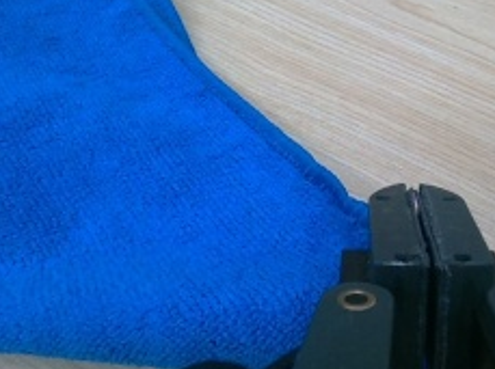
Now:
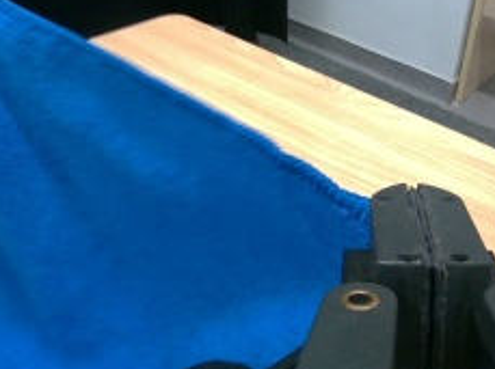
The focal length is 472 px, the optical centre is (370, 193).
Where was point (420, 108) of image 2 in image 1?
out of view
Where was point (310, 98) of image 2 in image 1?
out of view
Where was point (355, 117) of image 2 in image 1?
out of view
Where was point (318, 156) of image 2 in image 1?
out of view
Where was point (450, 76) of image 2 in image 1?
out of view
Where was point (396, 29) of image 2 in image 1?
out of view
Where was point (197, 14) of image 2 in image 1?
out of view
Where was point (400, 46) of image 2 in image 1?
out of view
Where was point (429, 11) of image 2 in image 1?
out of view
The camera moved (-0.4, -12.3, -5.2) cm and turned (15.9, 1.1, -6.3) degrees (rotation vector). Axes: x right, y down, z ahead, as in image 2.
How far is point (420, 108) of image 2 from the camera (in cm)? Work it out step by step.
In image 1: out of view, so can't triangulate
Depth by eye ≈ 160.5 cm
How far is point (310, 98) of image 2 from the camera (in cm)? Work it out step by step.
In image 1: out of view, so can't triangulate
Depth by eye ≈ 50.3 cm
